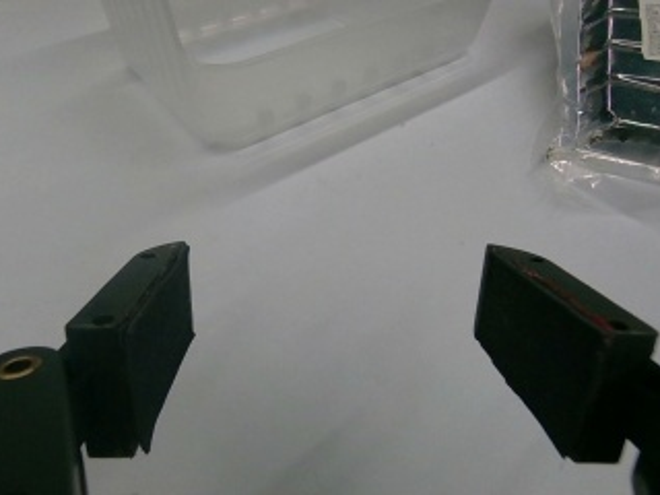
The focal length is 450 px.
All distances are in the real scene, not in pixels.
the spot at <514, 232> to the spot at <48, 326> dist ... 207 mm
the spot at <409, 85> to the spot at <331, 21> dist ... 99 mm
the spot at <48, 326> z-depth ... 165 mm
